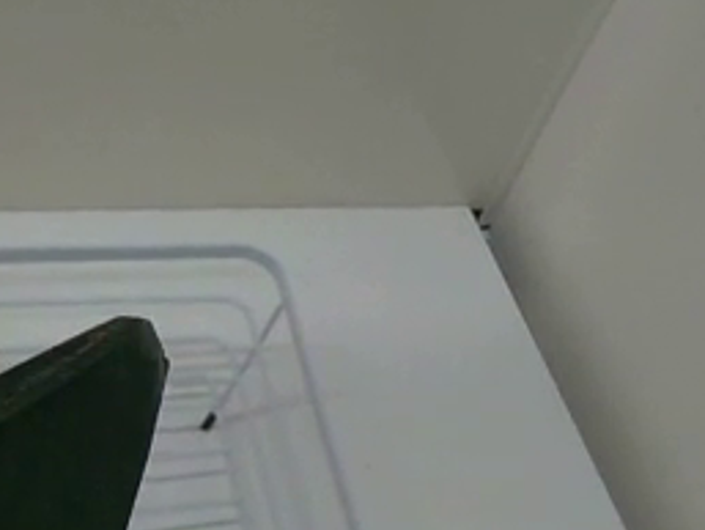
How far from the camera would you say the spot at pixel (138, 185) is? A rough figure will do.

707 mm

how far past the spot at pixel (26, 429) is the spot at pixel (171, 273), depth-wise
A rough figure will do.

581 mm

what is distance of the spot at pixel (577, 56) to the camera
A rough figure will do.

725 mm

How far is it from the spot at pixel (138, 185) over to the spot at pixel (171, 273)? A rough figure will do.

60 mm

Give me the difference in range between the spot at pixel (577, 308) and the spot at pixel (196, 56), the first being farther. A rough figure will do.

117 mm

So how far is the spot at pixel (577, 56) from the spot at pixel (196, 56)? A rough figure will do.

261 mm

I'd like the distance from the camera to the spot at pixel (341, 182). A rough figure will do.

763 mm

